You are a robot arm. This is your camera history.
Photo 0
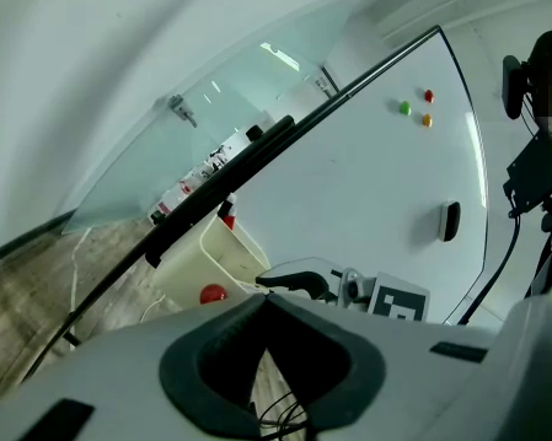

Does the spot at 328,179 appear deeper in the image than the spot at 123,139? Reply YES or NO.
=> NO
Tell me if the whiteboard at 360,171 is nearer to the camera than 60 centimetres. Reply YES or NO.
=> YES
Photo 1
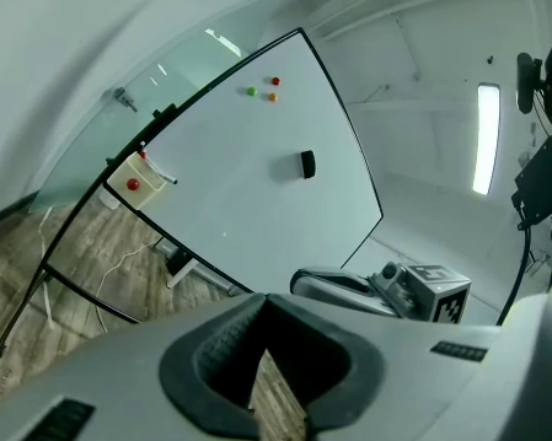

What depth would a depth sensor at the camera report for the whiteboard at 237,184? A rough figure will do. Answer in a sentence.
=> I'd say 62 centimetres.
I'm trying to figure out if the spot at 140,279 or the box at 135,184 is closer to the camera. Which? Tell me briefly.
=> the box at 135,184
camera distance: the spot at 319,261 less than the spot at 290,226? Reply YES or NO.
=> NO
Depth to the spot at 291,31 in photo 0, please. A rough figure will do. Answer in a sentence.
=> It's about 74 centimetres away.
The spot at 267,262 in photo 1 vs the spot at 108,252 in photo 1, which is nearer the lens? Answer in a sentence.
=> The spot at 267,262 in photo 1 is nearer.
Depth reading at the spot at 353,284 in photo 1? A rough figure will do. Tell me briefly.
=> 21 centimetres.
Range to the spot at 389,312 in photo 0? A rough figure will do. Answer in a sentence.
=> It's roughly 17 centimetres from the lens.
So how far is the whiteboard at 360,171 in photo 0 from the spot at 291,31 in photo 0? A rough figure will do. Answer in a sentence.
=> I'd say 107 centimetres.
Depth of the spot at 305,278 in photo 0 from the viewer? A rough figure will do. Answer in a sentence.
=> It's about 23 centimetres away.
